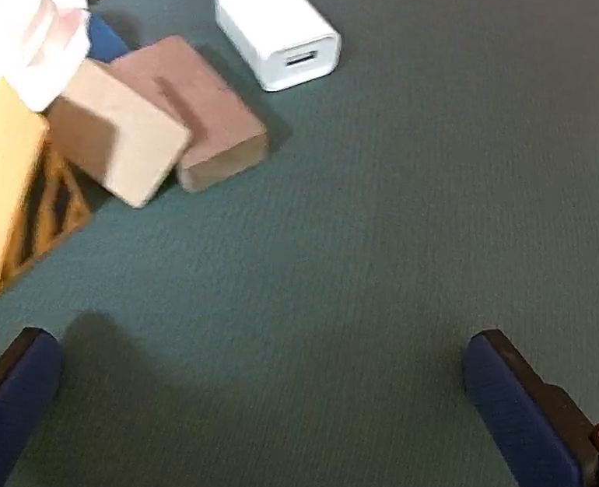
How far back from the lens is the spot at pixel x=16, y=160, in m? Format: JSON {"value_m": 0.106}
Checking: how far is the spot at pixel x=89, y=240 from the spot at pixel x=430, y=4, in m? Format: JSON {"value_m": 0.181}
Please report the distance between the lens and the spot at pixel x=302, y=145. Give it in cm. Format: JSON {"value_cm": 15.3}
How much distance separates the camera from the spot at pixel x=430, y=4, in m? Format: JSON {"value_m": 0.201}
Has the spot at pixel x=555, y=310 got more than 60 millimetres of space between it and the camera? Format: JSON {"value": true}
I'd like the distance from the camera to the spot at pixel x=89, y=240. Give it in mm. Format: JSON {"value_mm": 132}
